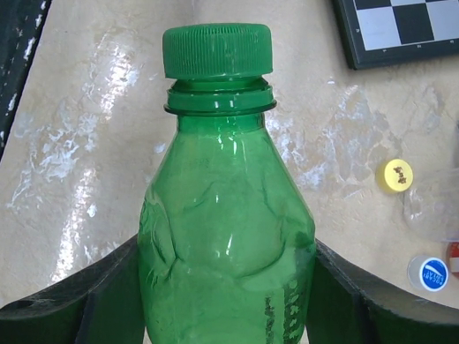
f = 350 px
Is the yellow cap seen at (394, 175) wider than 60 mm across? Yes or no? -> No.
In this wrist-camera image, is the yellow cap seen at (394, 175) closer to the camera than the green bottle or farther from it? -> farther
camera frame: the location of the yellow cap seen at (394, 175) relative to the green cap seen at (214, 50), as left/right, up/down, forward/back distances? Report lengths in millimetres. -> right: 147 / down: 16 / forward: 216
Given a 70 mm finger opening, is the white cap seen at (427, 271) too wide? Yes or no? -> No.
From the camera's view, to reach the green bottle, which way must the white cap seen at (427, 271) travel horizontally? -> left
